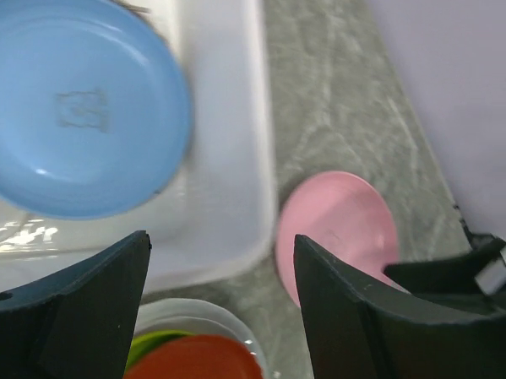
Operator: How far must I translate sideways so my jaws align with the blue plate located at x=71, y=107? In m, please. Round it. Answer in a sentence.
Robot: The side-to-side move that centers the gripper on the blue plate located at x=71, y=107 is 0.15 metres left.
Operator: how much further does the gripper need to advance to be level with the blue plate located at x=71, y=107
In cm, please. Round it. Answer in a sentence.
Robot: The gripper's remaining advance to be level with the blue plate located at x=71, y=107 is 18 centimetres.
